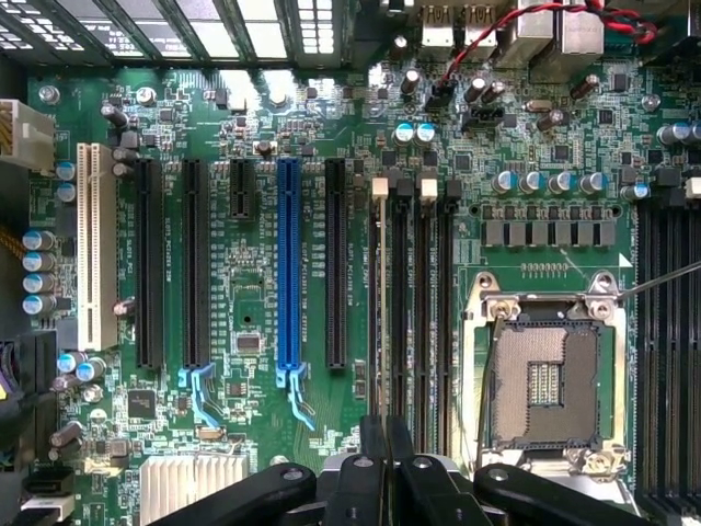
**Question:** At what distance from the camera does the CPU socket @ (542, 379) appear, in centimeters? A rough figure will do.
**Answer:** 20 cm, roughly.

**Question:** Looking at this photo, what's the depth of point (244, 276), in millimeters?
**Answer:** Point (244, 276) sits about 193 mm away.

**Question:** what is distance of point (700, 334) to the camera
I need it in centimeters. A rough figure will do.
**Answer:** The depth is 20 cm.

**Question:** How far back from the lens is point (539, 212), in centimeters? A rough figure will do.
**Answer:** Maybe 20 cm.

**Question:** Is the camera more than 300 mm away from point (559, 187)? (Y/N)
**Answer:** N

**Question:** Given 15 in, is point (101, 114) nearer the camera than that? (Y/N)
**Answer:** Y

